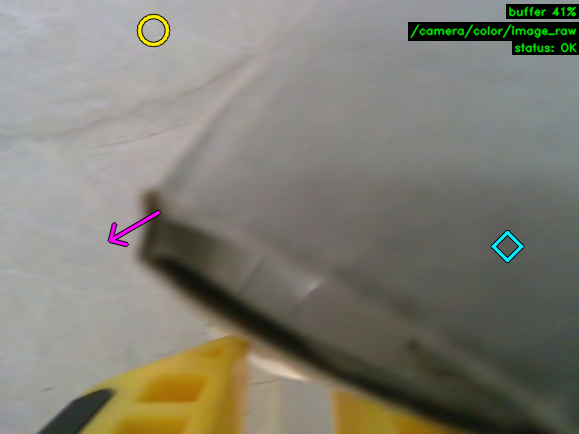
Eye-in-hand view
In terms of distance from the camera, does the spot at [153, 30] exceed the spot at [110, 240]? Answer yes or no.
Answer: yes
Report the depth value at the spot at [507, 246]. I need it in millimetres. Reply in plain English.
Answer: The spot at [507, 246] is at a depth of 152 mm.
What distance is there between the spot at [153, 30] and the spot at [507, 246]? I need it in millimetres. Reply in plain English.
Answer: The real-world distance between the spot at [153, 30] and the spot at [507, 246] is approximately 197 mm.
